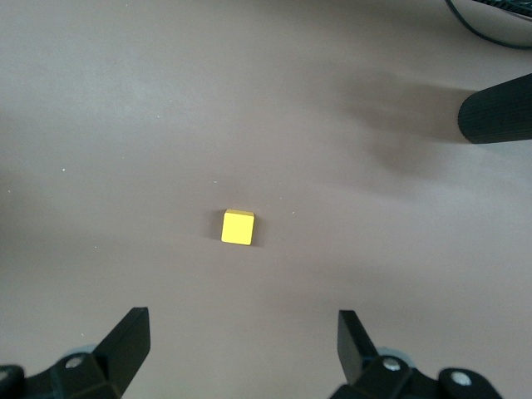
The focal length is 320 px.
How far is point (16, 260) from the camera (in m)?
0.57
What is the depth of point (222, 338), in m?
0.61
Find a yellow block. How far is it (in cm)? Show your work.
Location: (237, 232)
Edge pixels: (235, 242), (240, 210)
Apparent size = √((240 − 235)² + (242 − 210)²) = 32 px
Real size ≈ 5.5 cm
Distance = focal length × real size / apparent size = 320 × 5.5 / 32 = 55.0 cm
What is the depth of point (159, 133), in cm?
56.3
